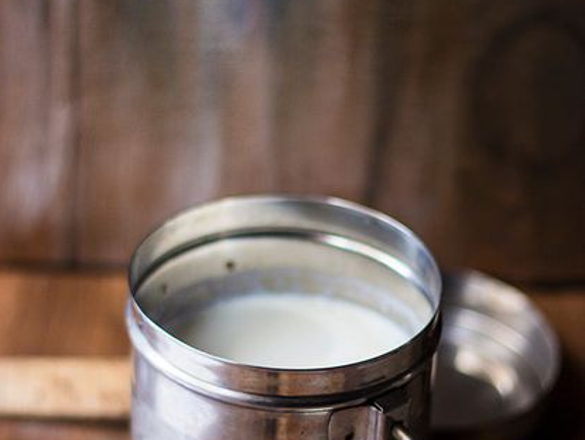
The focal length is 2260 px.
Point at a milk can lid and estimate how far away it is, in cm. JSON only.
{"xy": [489, 368], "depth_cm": 120.3}
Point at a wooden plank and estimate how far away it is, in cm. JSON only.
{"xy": [52, 386], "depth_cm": 114.9}
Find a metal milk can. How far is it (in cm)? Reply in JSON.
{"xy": [267, 429], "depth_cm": 92.0}
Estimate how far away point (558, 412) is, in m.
1.17
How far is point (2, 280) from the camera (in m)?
1.26
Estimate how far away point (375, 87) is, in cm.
120.8
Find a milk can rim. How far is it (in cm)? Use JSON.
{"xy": [287, 375], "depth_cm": 90.6}
